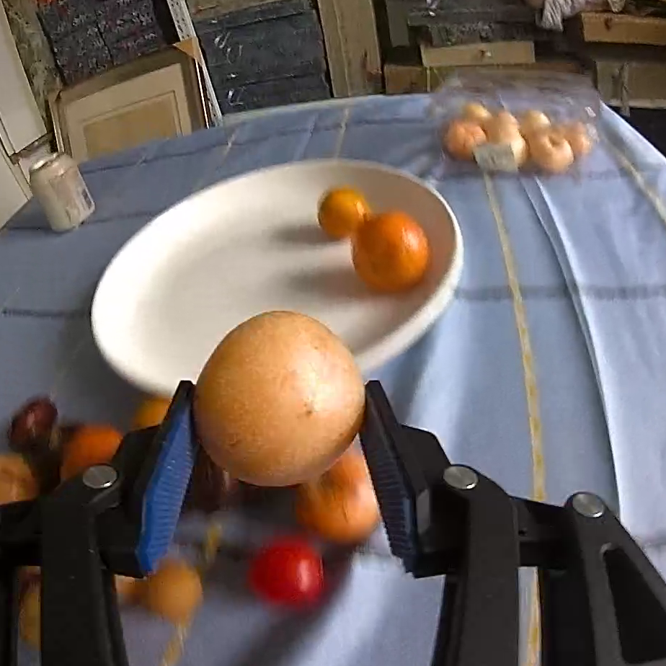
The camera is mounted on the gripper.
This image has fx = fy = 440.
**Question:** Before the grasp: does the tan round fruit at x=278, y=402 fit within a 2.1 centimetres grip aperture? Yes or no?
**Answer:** no

